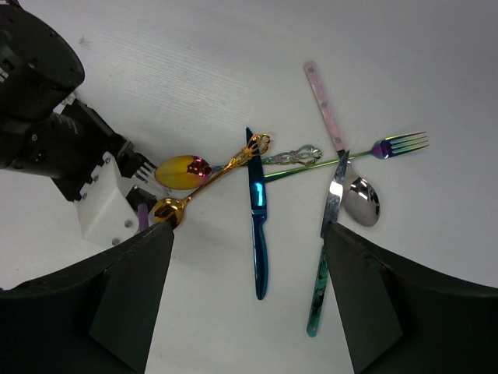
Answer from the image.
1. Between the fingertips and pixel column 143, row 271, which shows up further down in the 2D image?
Pixel column 143, row 271.
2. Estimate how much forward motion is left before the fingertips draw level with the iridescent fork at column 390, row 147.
Around 7.8 in.
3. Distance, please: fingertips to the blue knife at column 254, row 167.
Around 9.3 in.
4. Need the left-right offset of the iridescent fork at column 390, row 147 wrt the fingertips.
6.8 in to the right.
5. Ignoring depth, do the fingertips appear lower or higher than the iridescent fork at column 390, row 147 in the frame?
Lower.
